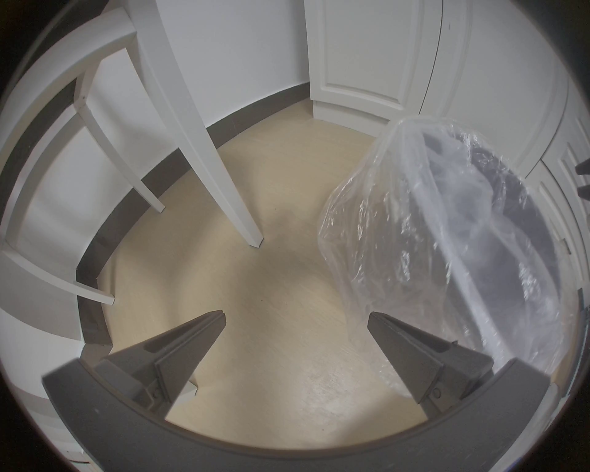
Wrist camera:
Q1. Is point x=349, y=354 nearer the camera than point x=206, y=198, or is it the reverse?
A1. point x=349, y=354

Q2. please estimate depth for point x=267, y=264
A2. 30.8 cm

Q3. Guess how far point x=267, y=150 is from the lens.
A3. 49.4 cm

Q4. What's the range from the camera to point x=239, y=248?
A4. 32.9 cm

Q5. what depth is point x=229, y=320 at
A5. 26.1 cm

